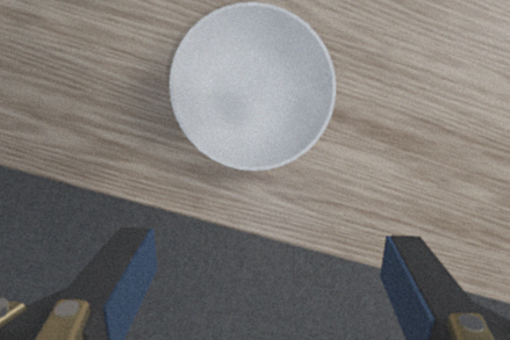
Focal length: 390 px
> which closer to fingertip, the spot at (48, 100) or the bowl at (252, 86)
the bowl
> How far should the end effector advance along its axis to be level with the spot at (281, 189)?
about 27.3 cm
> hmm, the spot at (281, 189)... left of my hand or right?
right
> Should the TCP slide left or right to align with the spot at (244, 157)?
left
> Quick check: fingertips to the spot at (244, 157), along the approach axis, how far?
about 25.7 cm
